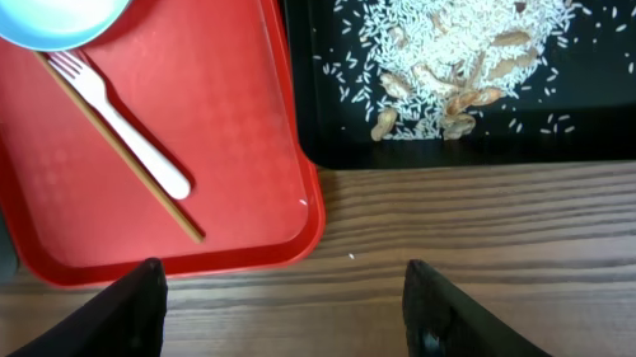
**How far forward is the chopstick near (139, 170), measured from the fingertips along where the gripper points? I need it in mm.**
231 mm from the fingertips.

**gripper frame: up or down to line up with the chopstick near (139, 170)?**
In the gripper's frame, the vertical direction toward the chopstick near (139, 170) is down.

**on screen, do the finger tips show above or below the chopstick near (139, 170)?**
In the image, the finger tips are below the chopstick near (139, 170).

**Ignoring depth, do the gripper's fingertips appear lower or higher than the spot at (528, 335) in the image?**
In the image, the gripper's fingertips appear higher than the spot at (528, 335).

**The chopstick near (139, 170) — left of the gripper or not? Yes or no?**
yes

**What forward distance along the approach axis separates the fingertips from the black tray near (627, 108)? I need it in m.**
That'd be 0.179 m.

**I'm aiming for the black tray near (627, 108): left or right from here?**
I'm going with right.

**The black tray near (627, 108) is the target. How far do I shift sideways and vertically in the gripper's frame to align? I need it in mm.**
It's 225 mm right and 29 mm down in the gripper's frame.

